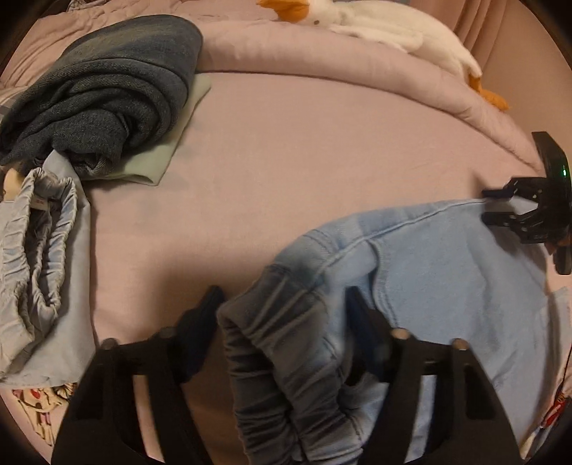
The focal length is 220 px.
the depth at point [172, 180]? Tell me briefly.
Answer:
The z-distance from the camera to point [172, 180] is 14.3 centimeters.
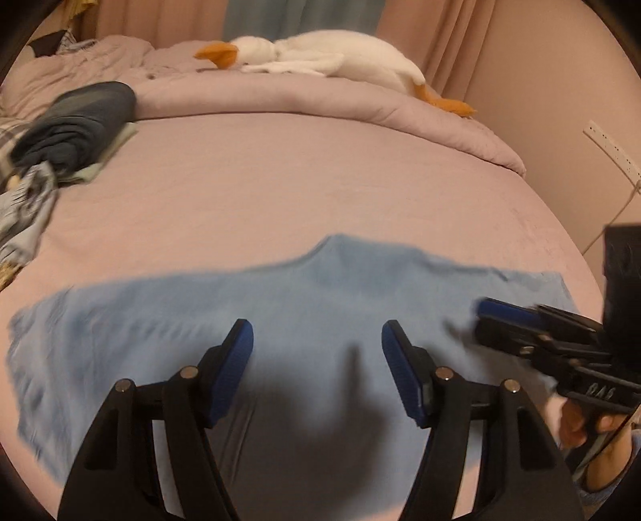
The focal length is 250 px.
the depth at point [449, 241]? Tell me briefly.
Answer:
The z-distance from the camera to point [449, 241] is 26.6 centimeters.
